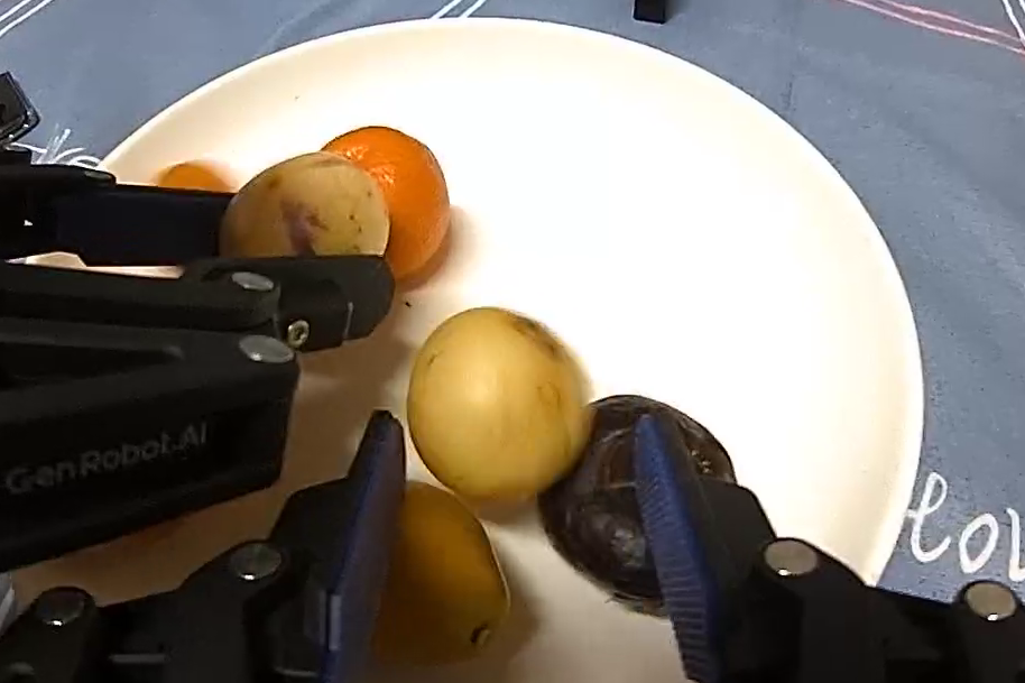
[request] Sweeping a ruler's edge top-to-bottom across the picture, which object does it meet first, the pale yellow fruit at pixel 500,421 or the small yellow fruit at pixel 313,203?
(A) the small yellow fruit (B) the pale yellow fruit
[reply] (A) the small yellow fruit
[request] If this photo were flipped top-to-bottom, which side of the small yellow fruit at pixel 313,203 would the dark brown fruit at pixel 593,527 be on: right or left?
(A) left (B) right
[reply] (B) right
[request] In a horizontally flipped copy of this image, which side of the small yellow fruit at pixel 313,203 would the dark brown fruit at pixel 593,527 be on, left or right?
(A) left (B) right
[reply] (A) left
